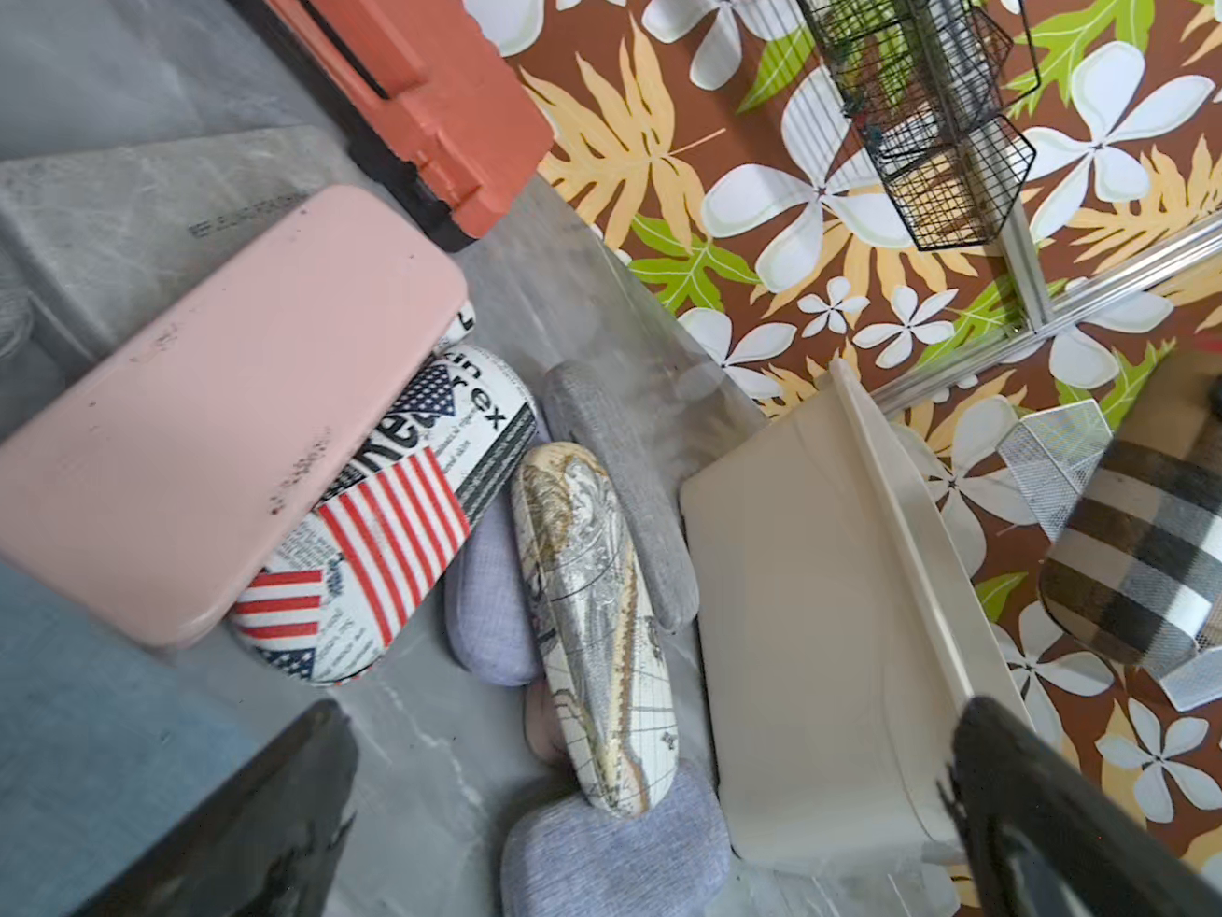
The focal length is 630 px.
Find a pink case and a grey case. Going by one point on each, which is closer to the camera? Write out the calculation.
Pink case: pixel (154, 484), depth ≈ 17.8 cm
Grey case: pixel (117, 227), depth ≈ 21.4 cm
Comparison: 17.8 < 21.4
Closer: pink case
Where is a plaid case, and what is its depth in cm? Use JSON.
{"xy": [1137, 569], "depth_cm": 27.5}
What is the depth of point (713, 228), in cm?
74.3
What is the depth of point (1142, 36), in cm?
63.1
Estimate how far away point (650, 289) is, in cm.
79.4
